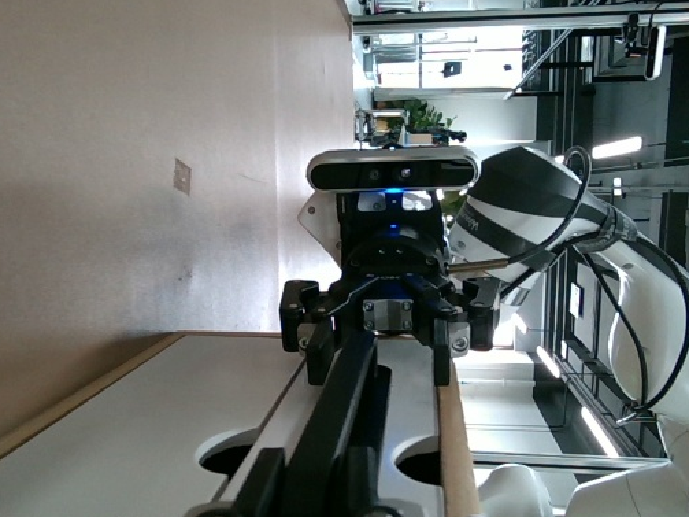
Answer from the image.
Query: Find the distance between the surface at [581, 236] and the camera.
Result: approximately 18.5 inches
Query: Along the viewing direction, how far away is the surface at [651, 493]?
Result: approximately 25.8 inches
Query: Determine whether the surface at [384, 15] or the surface at [397, 502] is closer to the camera.
Result: the surface at [397, 502]
Query: Which is nearer to the camera, would you say: the surface at [40, 482] or the surface at [433, 228]?
Result: the surface at [40, 482]
Query: What is the depth value of the surface at [325, 445]?
Result: approximately 6.0 inches
Query: What distance separates the surface at [651, 493] from the surface at [384, 15]?
Result: approximately 47.8 inches
